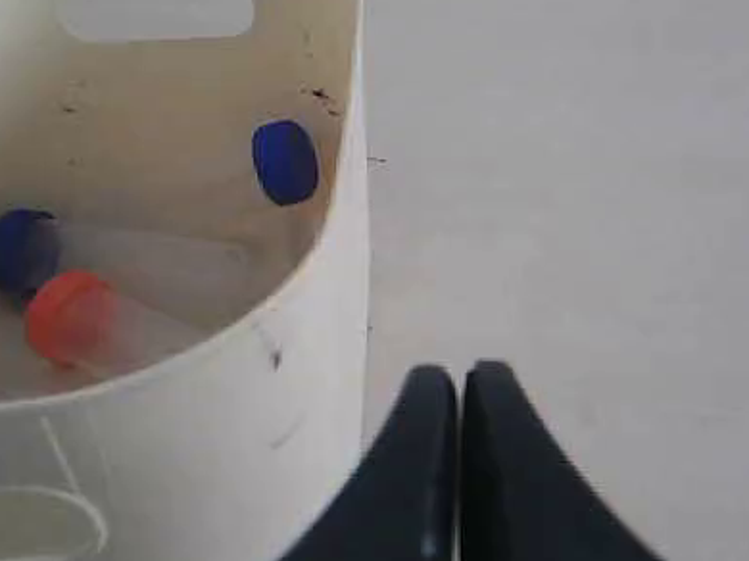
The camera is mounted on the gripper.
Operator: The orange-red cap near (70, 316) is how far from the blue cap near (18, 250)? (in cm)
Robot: 5.1
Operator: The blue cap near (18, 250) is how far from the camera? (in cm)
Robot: 39.0
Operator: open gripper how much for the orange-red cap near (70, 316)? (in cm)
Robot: 3.6
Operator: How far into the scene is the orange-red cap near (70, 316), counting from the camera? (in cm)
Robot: 36.0
